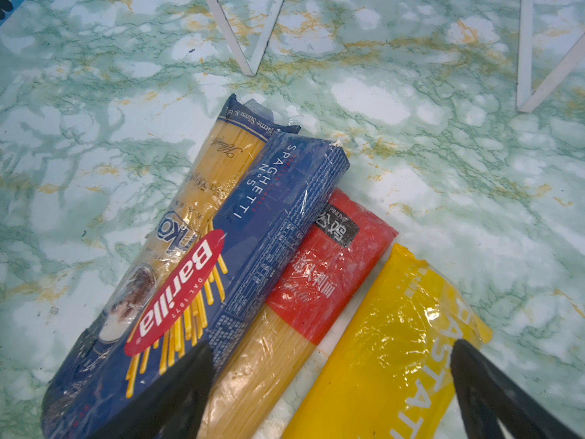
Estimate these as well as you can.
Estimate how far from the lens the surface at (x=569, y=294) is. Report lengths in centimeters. 15.6 centimetres.
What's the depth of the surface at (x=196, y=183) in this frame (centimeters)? 22.6 centimetres.
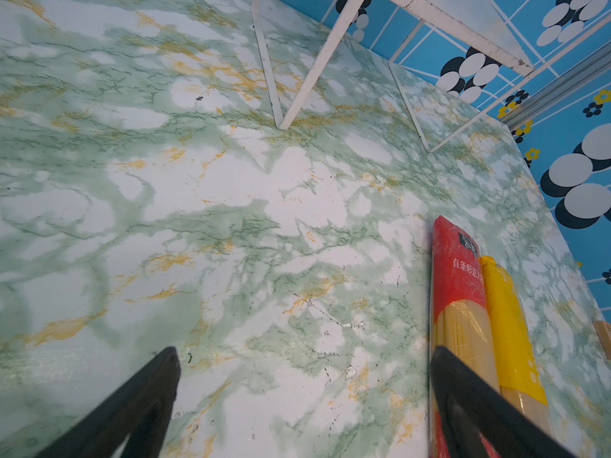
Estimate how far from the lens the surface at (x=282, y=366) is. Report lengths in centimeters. 20.9 centimetres.
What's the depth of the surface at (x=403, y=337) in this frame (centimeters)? 27.4 centimetres.
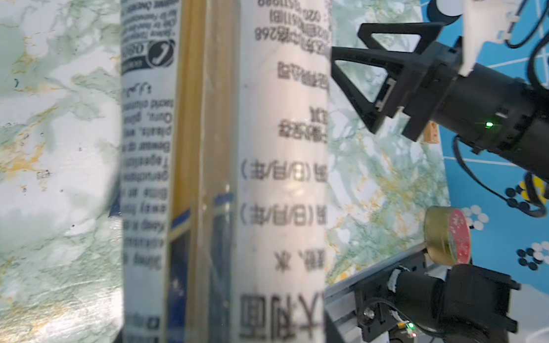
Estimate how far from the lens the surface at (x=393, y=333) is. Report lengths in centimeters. 55.7 centimetres.
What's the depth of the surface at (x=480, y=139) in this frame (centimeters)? 28.9 centimetres.
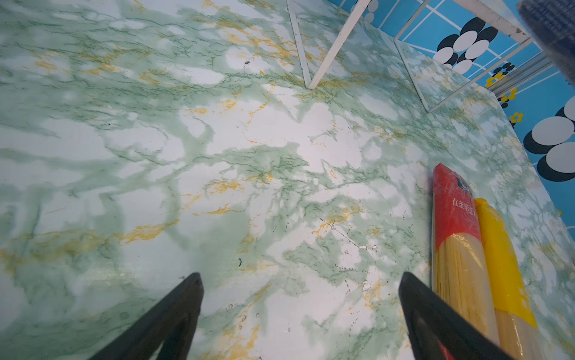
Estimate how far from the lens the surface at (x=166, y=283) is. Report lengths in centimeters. 14.9 centimetres.
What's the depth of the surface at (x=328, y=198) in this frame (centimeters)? 23.7 centimetres.
